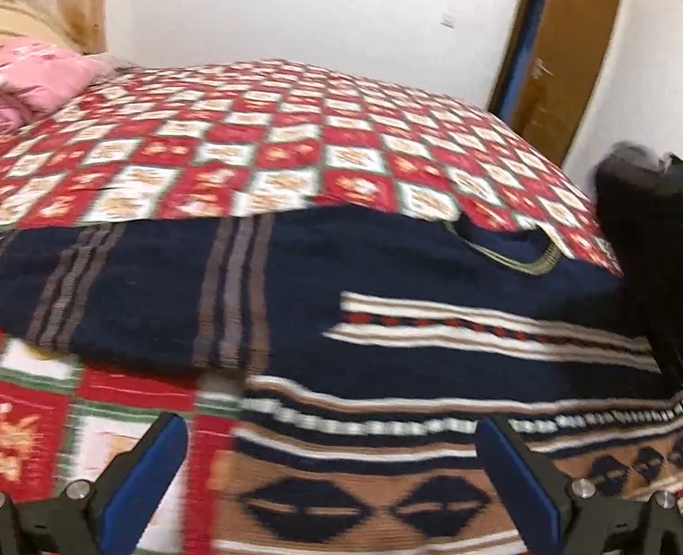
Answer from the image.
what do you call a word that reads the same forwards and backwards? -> it's called a palindrome, like 'level'.
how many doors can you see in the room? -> just one
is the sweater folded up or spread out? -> it's spread out, with a sleeve stretched off to the left.
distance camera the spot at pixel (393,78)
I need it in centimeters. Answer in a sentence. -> In camera coordinates, the spot at pixel (393,78) has a depth of 194.8 centimetres.
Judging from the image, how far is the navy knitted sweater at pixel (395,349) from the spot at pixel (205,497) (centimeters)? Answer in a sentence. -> Between the navy knitted sweater at pixel (395,349) and the spot at pixel (205,497), the distance is 15.0 centimetres.
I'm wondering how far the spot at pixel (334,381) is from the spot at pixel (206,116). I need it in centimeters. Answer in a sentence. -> Between the spot at pixel (206,116) and the spot at pixel (334,381), the distance is 59.3 centimetres.
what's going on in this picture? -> a dark patterned sweater is laid out on a bed with a red and white checkered cover, with gripper jaws poking in at the bottom.
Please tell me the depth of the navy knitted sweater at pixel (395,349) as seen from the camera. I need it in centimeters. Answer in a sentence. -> The z-distance from the camera to the navy knitted sweater at pixel (395,349) is 22.5 centimetres.
